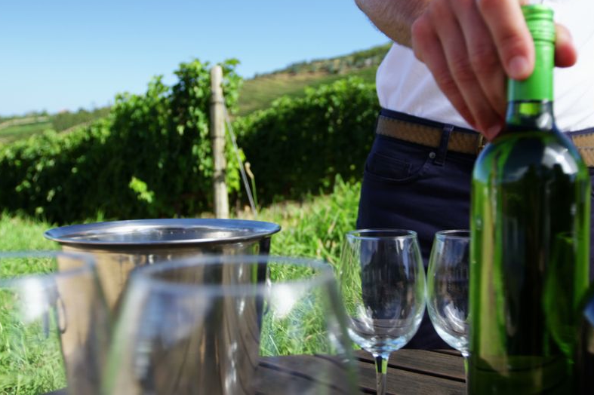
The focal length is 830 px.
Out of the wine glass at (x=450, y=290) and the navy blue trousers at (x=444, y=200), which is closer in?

The wine glass

